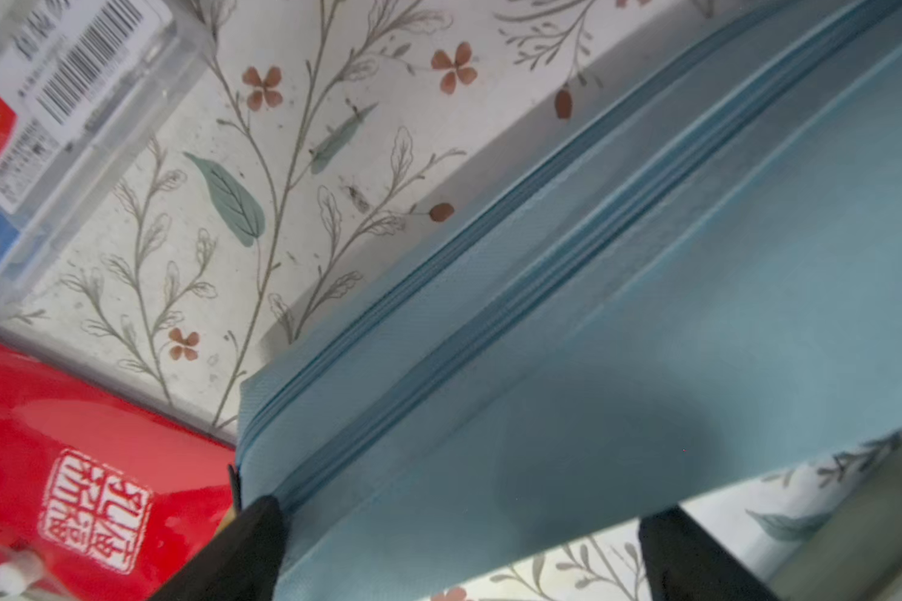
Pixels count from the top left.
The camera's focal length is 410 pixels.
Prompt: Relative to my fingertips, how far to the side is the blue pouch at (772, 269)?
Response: 5.5 centimetres to the right.

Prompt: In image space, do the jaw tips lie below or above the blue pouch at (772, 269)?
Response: Below.

